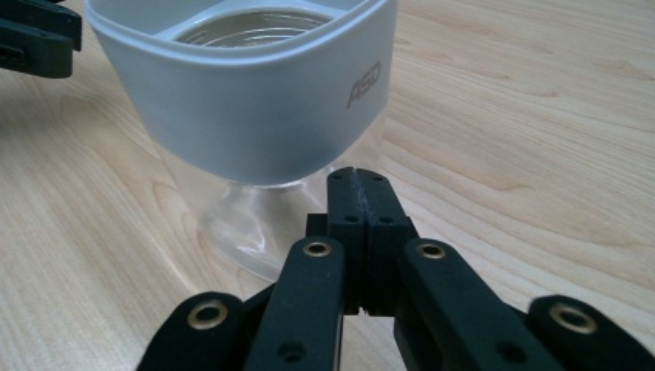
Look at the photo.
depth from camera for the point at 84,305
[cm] The camera is separated from the point at 84,305 by 14.1 cm.
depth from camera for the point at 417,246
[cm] The camera is separated from the point at 417,246 by 7.4 cm.
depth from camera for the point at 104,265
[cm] The camera is separated from the point at 104,265 by 15.3 cm.
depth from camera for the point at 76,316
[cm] The camera is separated from the point at 76,316 by 13.8 cm.
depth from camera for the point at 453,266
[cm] The camera is separated from the point at 453,266 by 6.7 cm.
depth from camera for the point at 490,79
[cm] The camera is separated from the point at 490,79 by 24.2 cm.
